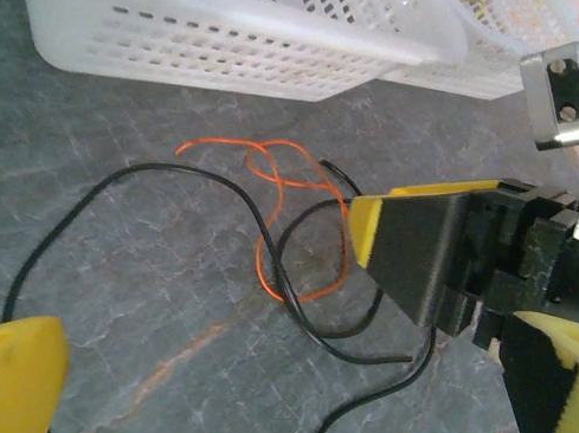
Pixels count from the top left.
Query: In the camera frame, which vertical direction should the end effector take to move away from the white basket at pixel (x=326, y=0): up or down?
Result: down
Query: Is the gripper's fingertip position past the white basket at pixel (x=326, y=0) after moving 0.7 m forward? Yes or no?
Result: Yes.
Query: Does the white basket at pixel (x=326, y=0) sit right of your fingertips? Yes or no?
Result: Yes.
